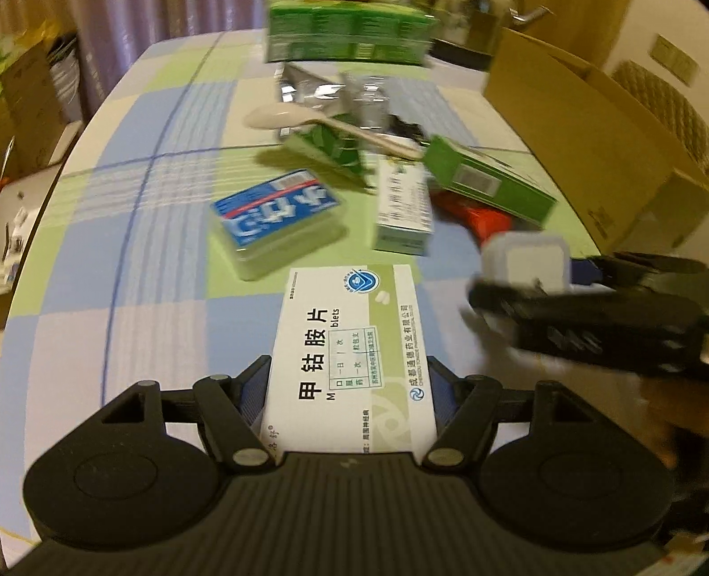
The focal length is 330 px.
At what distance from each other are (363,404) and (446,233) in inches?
6.87

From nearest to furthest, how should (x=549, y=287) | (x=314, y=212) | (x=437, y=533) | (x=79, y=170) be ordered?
(x=437, y=533)
(x=549, y=287)
(x=314, y=212)
(x=79, y=170)

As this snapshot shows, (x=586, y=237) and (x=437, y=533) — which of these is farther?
(x=586, y=237)

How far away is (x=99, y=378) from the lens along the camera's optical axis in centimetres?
15.3

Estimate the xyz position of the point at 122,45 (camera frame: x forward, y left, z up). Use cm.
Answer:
(79.6, 91.2, 94.9)

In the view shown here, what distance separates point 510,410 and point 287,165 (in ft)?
0.844

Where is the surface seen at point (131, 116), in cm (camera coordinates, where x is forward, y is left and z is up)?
(29.4, 26.7, 20.5)

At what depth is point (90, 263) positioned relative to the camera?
0.192 m

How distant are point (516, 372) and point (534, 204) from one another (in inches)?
5.36

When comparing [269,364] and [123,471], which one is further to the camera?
[269,364]

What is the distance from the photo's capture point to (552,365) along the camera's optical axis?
20.5 cm

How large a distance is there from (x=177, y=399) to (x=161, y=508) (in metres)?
0.045

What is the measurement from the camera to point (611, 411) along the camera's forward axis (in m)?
0.190

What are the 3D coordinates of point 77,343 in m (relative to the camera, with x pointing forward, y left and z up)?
(0.160, 0.181, -0.037)

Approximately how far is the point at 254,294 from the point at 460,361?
0.443 feet

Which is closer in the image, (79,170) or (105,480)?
(105,480)

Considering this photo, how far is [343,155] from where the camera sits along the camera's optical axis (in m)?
0.252

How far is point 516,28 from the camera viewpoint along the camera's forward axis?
45.4 cm

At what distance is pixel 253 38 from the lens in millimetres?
452

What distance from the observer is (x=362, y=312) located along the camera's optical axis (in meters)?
0.139

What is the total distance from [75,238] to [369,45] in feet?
1.524

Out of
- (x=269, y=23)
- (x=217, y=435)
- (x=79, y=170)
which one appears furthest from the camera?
(x=269, y=23)

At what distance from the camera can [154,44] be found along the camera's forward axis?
427mm
